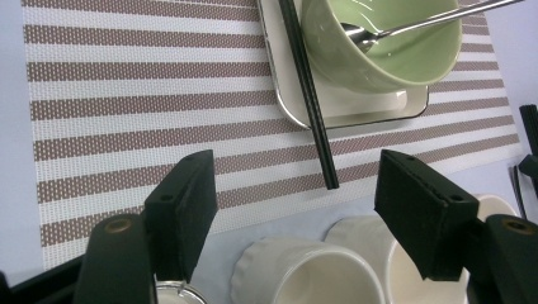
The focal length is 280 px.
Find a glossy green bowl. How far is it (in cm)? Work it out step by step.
Location: (411, 58)
Edge pixels: (307, 46), (459, 46)
Span in the image = 459 - 307 = 152 px
True span ≈ 10.9 cm
Depth = focal length · true span / span in the image = 280 · 10.9 / 152 = 20.1 cm
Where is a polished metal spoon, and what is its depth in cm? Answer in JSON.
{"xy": [364, 38], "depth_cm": 20.6}
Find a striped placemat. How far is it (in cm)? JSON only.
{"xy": [151, 91], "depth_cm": 17.6}
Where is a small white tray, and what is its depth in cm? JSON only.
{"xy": [350, 108], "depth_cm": 23.1}
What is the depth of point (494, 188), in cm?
29.2
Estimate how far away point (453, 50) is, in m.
0.195
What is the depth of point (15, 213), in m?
0.141
